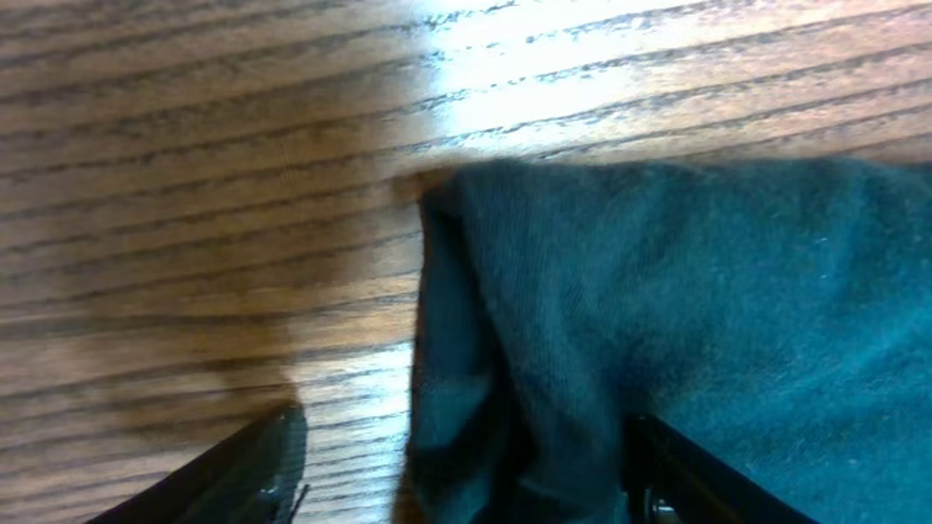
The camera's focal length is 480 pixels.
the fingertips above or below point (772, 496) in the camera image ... above
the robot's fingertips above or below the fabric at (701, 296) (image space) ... below
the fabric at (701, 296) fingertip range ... 5.5 centimetres
